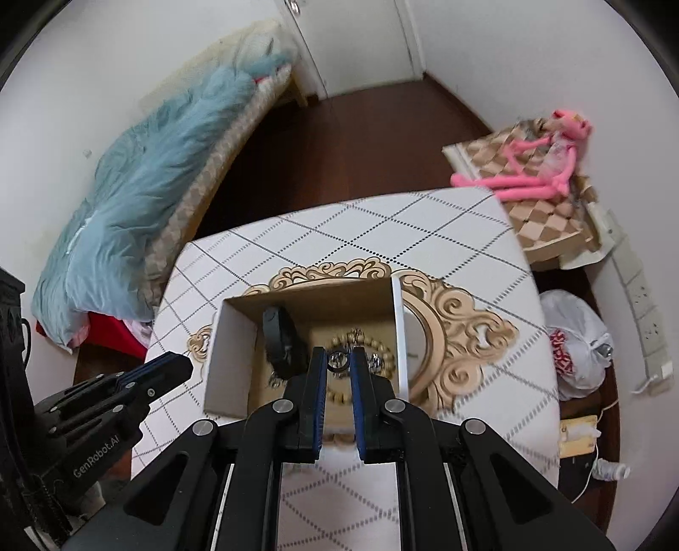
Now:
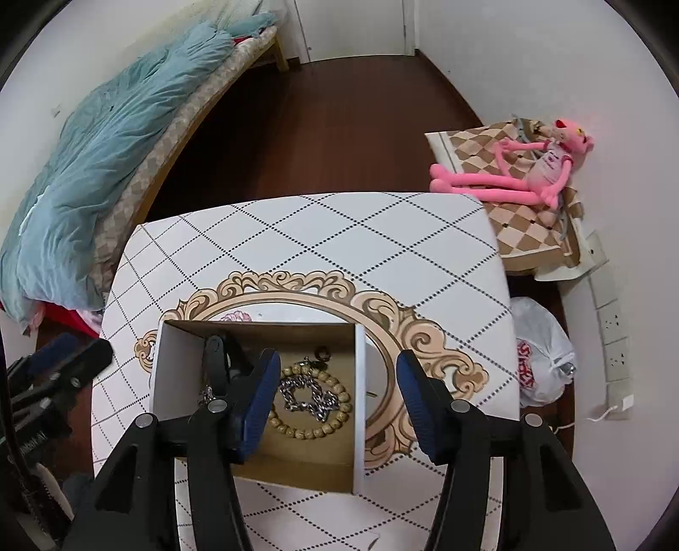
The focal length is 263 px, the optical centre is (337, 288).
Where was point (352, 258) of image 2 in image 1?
[385, 246]
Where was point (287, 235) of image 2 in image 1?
[328, 234]
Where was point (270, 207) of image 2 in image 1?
[312, 214]
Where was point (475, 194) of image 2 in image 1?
[494, 197]
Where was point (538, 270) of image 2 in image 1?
[562, 258]
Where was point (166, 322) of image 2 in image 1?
[225, 301]
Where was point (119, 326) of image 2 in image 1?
[171, 327]
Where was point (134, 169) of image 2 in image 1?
[179, 198]
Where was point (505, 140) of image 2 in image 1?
[514, 143]
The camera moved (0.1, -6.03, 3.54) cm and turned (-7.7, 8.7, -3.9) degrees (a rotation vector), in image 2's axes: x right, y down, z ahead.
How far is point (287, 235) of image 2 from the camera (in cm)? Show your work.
Match in image 1: (328, 234)
Lens distortion: small
Without the rotation = (328, 234) rotated by (7.7, -8.7, 3.9) degrees = (292, 193)
Shift in y = 193 − 235 = -42 px
Pixels from centre = 193 − 288 = -95 px
Depth = (focal length × move down − pixels from centre × move ahead) / shift = (263 × (-6.03) − (-95) × 3.54) / (-42) = (-1585.89 − (-336.3)) / (-42) = -1249.59 / (-42) = 29.8 cm
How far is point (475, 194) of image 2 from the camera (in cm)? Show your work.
Match in image 1: (494, 197)
Lens distortion: too large to triangulate
Depth by eye ≈ 54.6 cm
